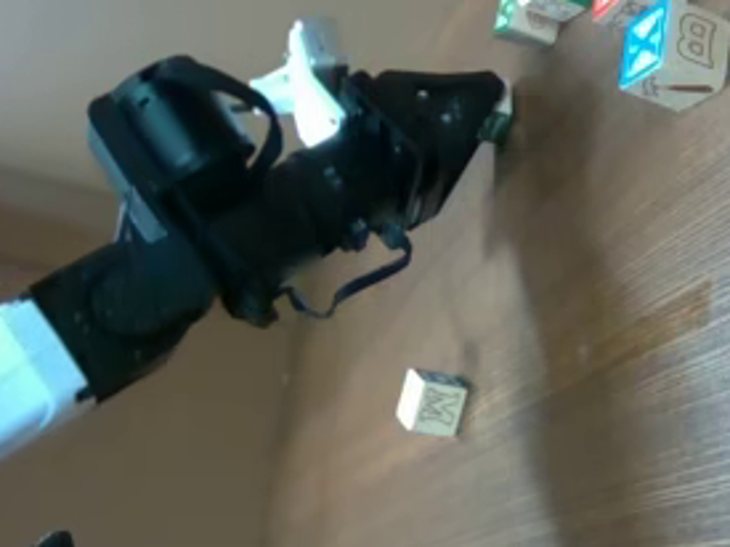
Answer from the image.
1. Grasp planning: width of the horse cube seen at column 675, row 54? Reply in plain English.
1.7 in, roughly.
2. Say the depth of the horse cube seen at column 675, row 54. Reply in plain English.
It's about 12.7 in away.
